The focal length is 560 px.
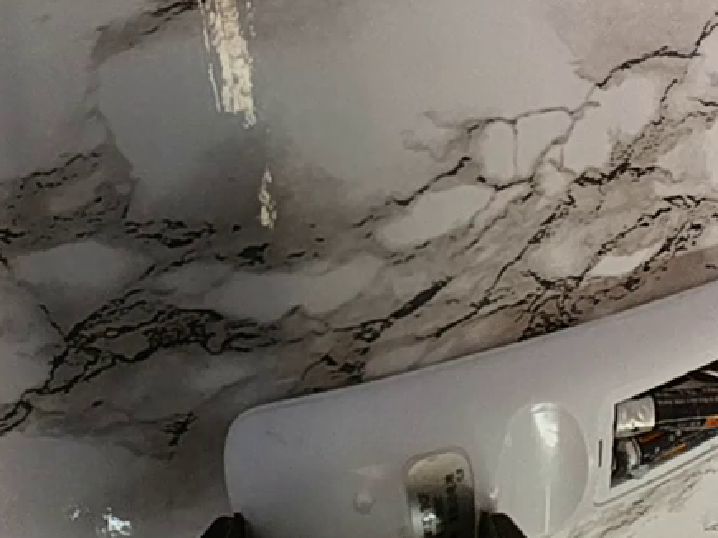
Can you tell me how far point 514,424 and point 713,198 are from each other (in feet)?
0.28

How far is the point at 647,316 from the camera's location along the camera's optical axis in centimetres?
11.0

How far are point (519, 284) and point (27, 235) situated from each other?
3.74 inches

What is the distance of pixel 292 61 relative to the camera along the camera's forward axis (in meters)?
0.09

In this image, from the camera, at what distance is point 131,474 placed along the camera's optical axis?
98mm

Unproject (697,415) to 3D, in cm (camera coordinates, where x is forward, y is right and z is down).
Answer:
(10.4, 7.4, 3.2)

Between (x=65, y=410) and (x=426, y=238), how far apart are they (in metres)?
0.08

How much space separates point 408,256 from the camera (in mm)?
104

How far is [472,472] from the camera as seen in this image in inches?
3.62

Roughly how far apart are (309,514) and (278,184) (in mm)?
57

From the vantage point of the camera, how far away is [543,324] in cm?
11.5

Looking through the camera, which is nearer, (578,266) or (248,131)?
(248,131)

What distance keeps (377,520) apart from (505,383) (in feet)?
0.11

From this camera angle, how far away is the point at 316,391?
104mm

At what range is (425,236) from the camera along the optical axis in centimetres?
10.4

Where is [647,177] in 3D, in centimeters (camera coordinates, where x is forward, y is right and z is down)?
(11.6, 6.7, -2.1)

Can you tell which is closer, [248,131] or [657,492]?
[248,131]

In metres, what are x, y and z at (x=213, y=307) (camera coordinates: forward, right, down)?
(0.097, -0.026, 0.007)

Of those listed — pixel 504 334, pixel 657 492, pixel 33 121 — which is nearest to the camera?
pixel 33 121

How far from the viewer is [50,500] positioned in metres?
0.09

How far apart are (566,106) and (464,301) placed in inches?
1.82

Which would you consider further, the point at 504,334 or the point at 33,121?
the point at 504,334

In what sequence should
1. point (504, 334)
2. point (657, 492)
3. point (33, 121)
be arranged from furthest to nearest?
1. point (657, 492)
2. point (504, 334)
3. point (33, 121)
